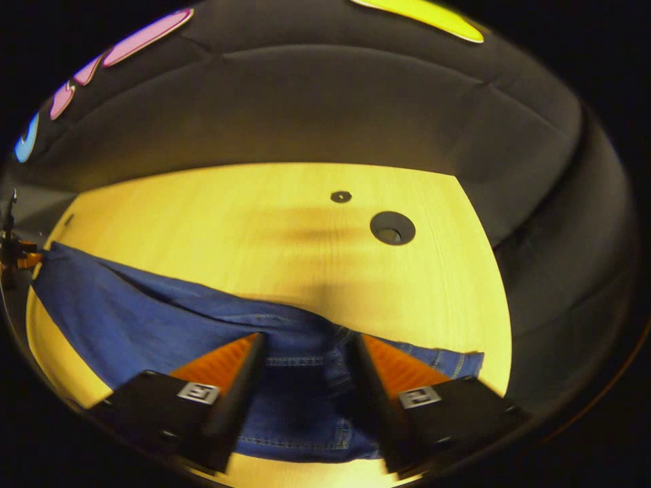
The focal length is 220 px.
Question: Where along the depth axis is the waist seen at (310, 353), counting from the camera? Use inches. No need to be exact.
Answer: 6

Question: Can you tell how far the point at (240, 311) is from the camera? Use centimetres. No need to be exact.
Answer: 18

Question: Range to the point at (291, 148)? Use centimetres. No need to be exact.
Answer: 30

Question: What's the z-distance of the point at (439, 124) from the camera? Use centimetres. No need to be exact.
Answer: 23

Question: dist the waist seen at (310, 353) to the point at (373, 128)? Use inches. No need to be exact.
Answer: 12

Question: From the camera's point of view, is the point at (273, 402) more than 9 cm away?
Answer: yes

